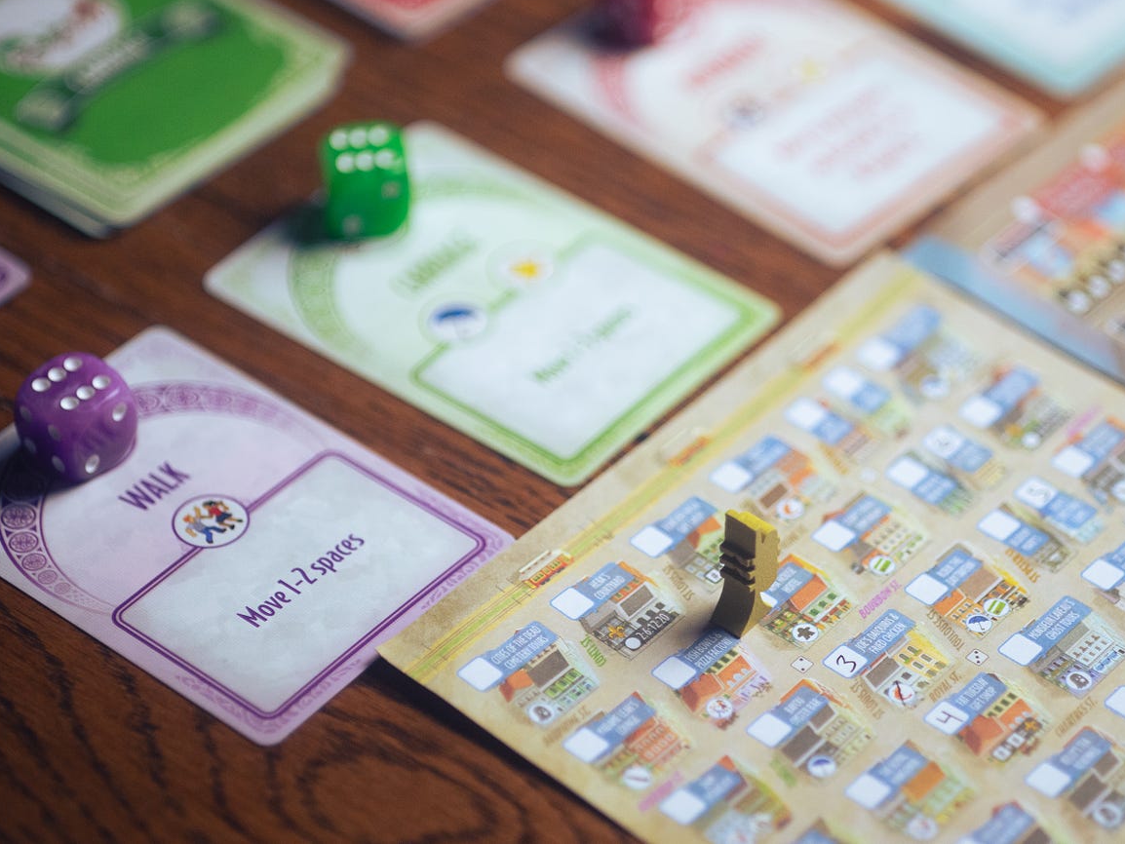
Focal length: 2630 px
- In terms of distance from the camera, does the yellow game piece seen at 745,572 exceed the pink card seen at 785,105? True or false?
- False
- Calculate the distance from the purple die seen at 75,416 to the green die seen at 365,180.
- 73mm
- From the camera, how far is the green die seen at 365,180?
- 476mm
